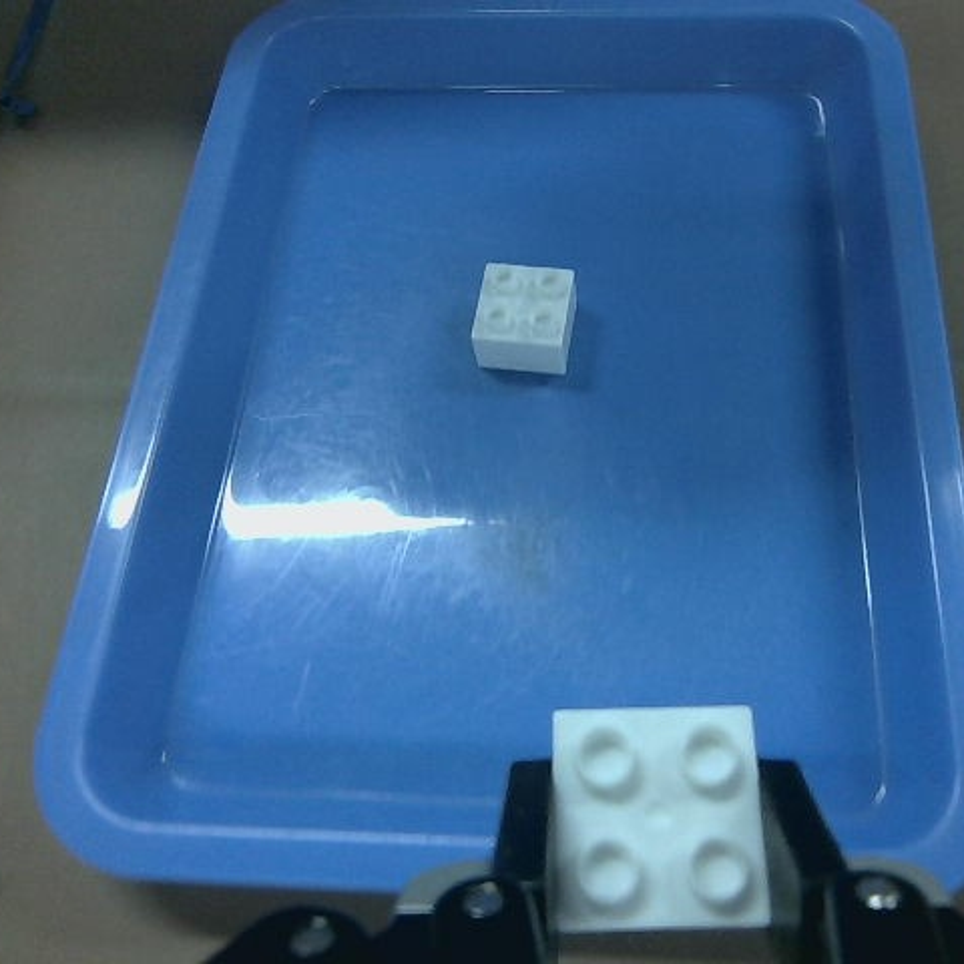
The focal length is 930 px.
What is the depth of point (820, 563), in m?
0.30
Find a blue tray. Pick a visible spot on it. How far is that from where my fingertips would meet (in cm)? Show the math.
Where the fingertips would meet: at (655, 824), depth: about 16.0 cm
Blue tray: at (376, 551), depth: about 30.9 cm
Ahead = object depth - fingertip depth = 30.9 - 16.0 = 14.9 cm
Right of the fingertips: about -8.3 cm
Down from the fingertips: about -3.5 cm
Distance = sqrt(ahead^2 + right^2 + down^2) = sqrt(14.9^2 + (-8.3)^2 + (-3.5)^2) = 17.4 cm
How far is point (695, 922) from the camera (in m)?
0.13
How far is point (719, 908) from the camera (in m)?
0.13
